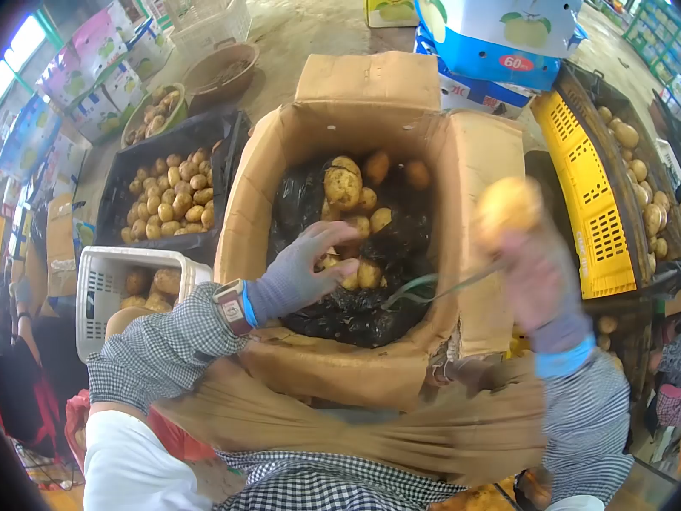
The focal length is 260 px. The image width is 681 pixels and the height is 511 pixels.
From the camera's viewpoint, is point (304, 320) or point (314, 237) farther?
point (304, 320)

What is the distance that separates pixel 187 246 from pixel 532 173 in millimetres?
896

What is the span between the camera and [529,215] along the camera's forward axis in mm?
190

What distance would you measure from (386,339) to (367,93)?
47.6cm

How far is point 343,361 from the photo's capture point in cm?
34.0

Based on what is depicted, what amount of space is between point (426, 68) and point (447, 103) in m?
0.19

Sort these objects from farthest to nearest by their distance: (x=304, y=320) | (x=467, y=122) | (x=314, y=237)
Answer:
(x=304, y=320), (x=467, y=122), (x=314, y=237)

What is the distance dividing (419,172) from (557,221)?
38.1cm

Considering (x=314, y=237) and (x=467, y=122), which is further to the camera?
(x=467, y=122)

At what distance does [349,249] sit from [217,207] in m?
0.34

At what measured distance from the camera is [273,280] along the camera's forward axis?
28.3 centimetres

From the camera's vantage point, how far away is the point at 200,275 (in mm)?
512

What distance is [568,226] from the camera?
1.548 feet

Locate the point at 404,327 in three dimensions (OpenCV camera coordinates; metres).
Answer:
(0.126, 0.144, 0.501)

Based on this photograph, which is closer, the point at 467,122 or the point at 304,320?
the point at 467,122

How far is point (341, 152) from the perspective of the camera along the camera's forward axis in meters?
0.61

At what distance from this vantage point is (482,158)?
375mm

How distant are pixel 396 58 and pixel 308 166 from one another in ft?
1.03

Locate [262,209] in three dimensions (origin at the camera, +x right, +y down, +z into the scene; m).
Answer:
(-0.160, -0.094, 0.519)

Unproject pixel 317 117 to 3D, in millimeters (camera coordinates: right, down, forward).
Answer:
(-51, -282, 483)

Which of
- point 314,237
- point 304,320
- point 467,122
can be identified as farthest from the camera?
point 304,320

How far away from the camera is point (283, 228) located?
0.55m

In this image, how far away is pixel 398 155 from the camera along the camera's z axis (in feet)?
2.10
